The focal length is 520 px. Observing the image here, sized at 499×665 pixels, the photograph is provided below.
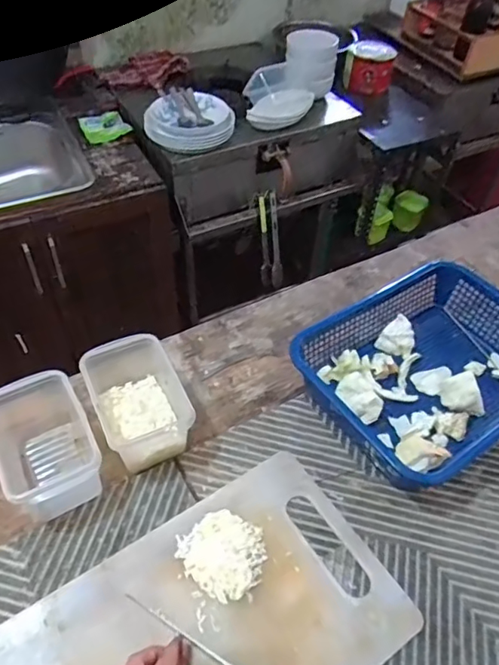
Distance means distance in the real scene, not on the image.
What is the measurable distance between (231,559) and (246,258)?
3.398ft

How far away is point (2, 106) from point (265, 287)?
0.849m

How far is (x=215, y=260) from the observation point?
5.110ft

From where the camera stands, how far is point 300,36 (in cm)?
133.6

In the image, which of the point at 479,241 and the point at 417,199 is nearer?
the point at 479,241

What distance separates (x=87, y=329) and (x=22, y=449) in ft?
2.337

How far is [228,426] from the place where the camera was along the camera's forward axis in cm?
71.3

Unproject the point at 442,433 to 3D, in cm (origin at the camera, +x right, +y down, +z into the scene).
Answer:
(25.6, 13.4, 69.4)

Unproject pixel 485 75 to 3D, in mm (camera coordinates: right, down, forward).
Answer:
(661, -720, 1471)

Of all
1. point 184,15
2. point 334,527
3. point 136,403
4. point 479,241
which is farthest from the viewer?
point 184,15

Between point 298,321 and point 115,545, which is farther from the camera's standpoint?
point 298,321

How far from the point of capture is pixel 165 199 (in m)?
1.282

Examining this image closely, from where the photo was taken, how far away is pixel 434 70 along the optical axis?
62.72 inches

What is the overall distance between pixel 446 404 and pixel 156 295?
0.860 metres

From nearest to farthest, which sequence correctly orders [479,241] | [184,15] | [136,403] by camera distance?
[136,403], [479,241], [184,15]

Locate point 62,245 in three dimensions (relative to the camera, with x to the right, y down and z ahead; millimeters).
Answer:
(-442, -205, 1237)

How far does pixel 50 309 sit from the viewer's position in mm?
1303

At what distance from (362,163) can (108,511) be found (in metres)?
1.222

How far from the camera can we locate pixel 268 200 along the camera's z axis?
1.408 metres

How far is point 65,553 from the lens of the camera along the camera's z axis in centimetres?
59.8

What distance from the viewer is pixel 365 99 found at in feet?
5.126

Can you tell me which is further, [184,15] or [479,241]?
[184,15]

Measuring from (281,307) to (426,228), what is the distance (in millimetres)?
1472
